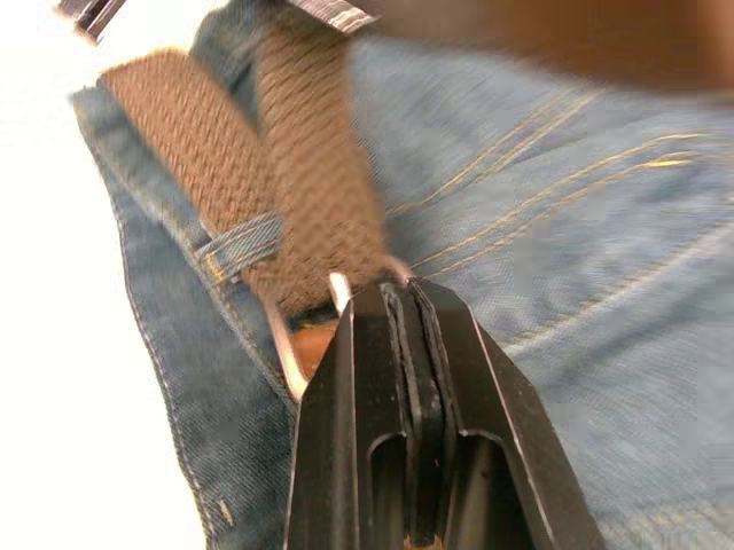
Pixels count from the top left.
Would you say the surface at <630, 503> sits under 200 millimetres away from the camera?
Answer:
Yes.
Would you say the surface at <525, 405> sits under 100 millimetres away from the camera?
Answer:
Yes.
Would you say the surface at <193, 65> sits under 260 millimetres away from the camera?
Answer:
Yes.
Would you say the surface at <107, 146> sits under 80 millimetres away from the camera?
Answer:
No.
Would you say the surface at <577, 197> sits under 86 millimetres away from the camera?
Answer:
No.
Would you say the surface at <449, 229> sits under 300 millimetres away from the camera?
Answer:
Yes.
